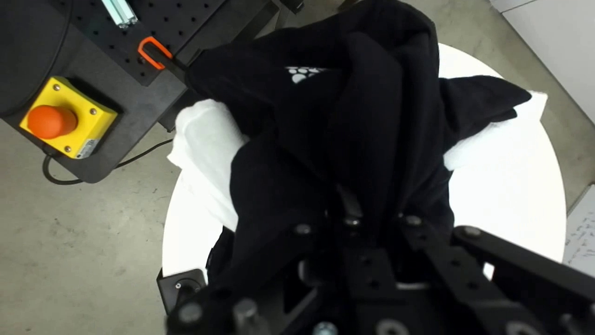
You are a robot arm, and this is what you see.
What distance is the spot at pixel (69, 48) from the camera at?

46.2 centimeters.

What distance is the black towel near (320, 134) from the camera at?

16.6 centimeters.

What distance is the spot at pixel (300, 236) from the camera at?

11.6 centimeters.

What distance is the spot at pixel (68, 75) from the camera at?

46.8 centimeters.

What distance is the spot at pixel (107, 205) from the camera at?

137.8 centimeters.

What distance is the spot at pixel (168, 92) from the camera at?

48.7 centimeters.

